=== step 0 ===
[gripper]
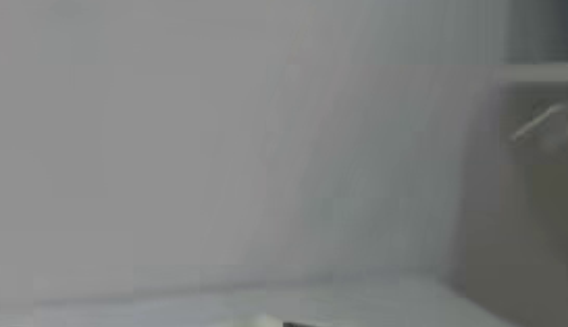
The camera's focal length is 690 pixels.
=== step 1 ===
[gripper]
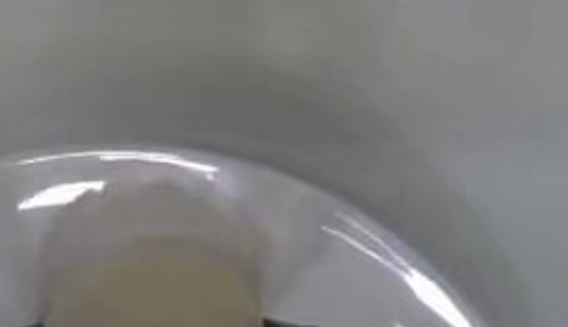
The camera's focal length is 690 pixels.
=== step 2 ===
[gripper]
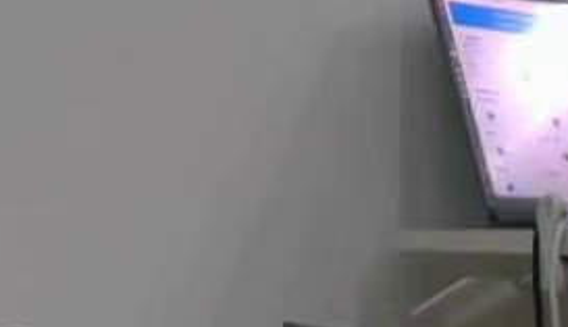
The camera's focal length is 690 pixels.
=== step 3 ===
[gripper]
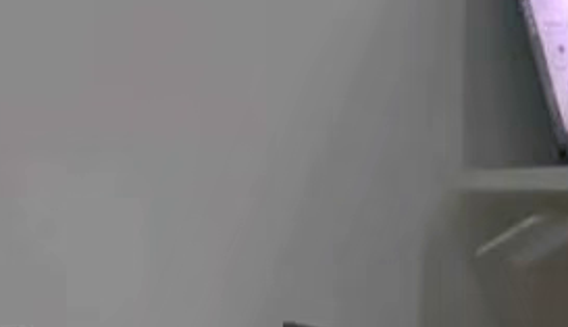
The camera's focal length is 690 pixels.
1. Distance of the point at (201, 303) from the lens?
Approx. 64.4 centimetres.
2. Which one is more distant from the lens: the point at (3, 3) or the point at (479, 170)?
The point at (479, 170).
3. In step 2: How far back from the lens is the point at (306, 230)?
Approx. 70.1 centimetres.
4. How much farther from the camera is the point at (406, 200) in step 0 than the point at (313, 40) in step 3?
15.0 centimetres.
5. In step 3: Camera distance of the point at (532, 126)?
Approx. 80.0 centimetres.
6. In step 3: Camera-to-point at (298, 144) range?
Approx. 68.8 centimetres.
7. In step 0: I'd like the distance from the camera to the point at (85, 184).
Approx. 73.5 centimetres.
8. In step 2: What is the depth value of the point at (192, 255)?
Approx. 64.2 centimetres.
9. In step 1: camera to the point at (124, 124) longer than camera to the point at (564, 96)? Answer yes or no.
No.
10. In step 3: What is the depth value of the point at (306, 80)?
Approx. 69.4 centimetres.
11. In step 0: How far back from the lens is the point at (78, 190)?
Approx. 73.3 centimetres.
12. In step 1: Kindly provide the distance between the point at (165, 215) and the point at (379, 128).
Approx. 9.4 centimetres.
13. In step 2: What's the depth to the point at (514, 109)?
Approx. 75.1 centimetres.
